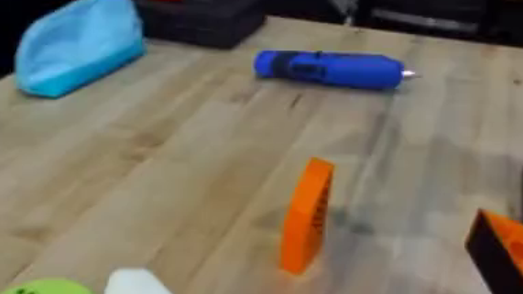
### In the real world, how wide is the blue screwdriver? Measure in centimetres. Roughly is fine. Reply in plain English.
I'd say 5 centimetres.

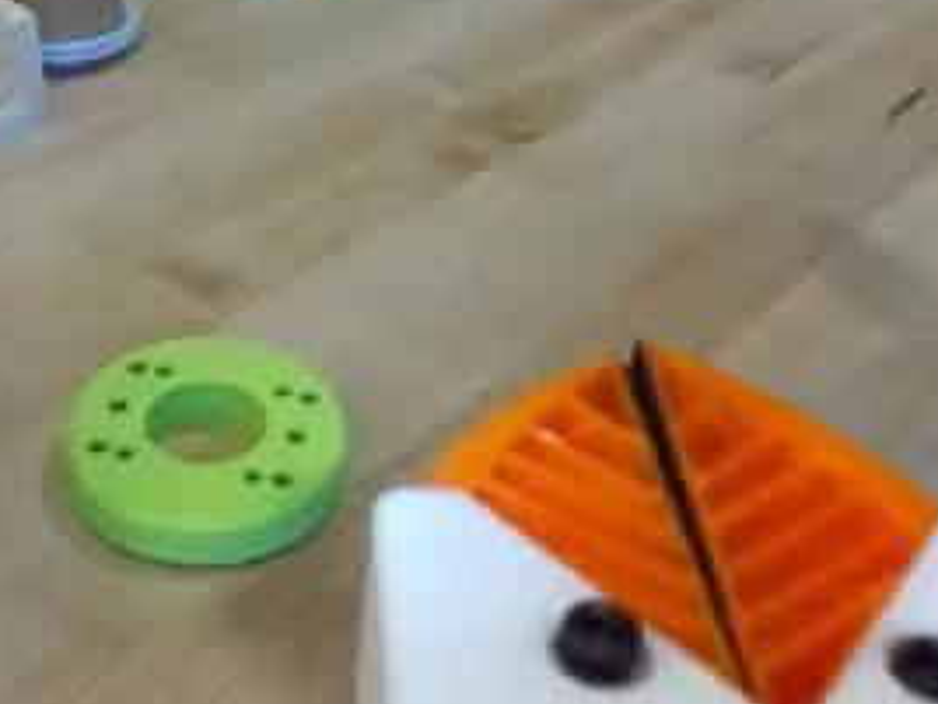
### In the real world, how wide is the green round disc? Measure in centimetres. Roughly is fine. Reply in plain English.
I'd say 8 centimetres.

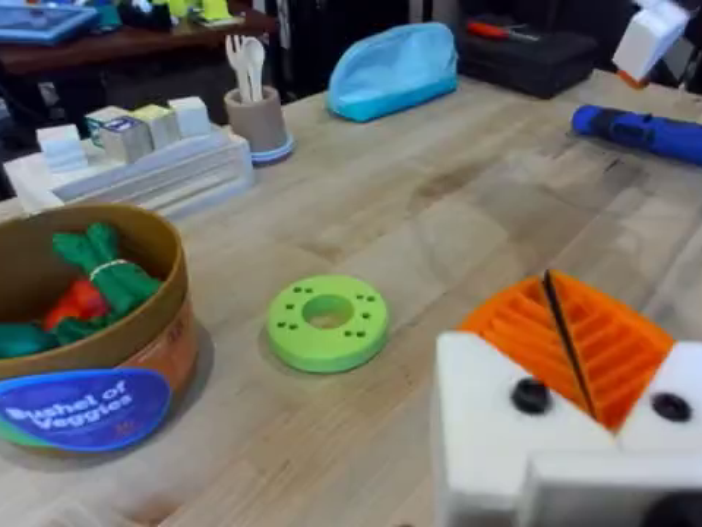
### In the real world, how wide is the blue pouch? Measure in centimetres. Roughly is fine. Reply in plain English.
I'd say 10 centimetres.

